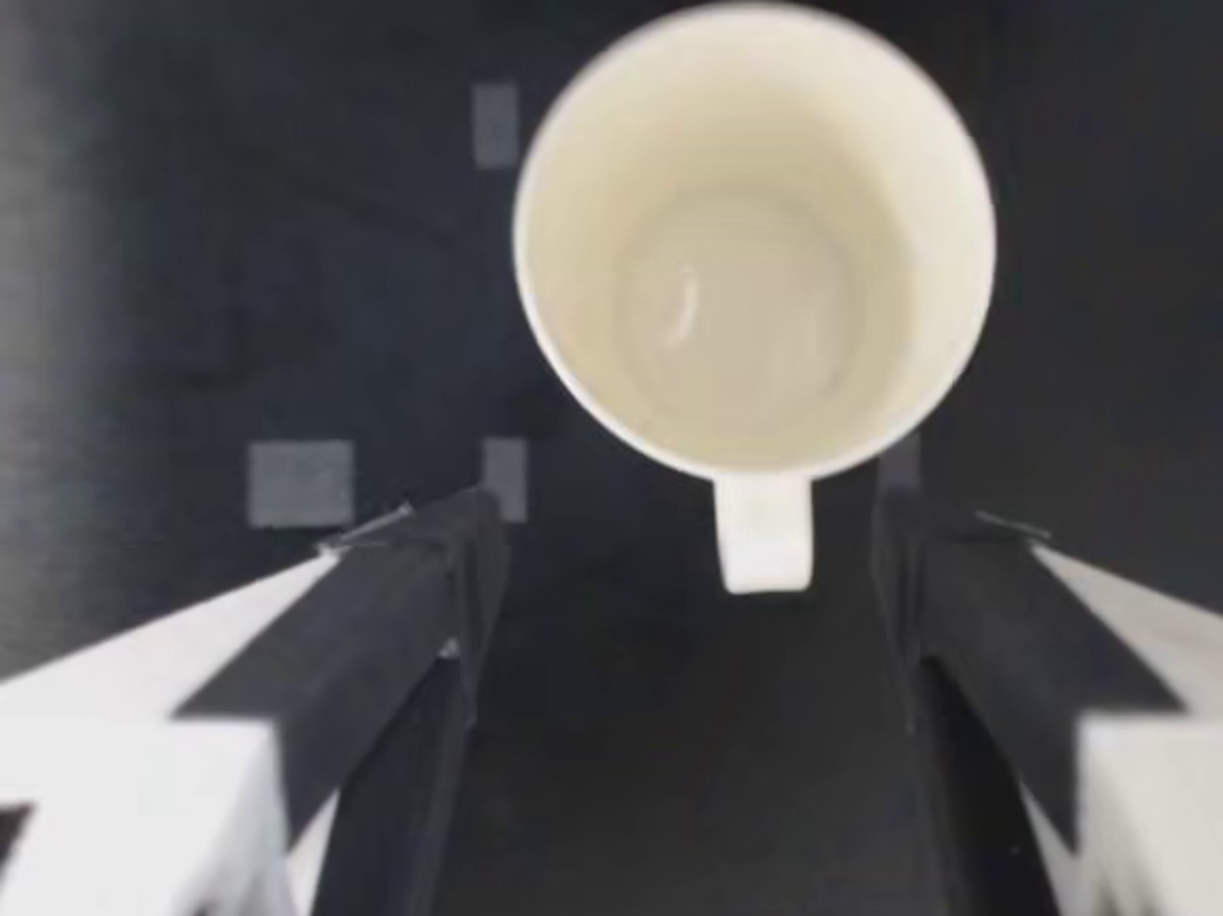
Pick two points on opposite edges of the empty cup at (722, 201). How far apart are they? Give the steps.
True size ≈ 8.2 cm
Opposite edges: (603, 54), (909, 431)
Size in pixels = √((909 - 603)² + (431 - 54)²) = 486 px
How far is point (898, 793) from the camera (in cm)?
31.0
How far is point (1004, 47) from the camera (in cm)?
31.1
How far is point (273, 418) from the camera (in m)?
0.31
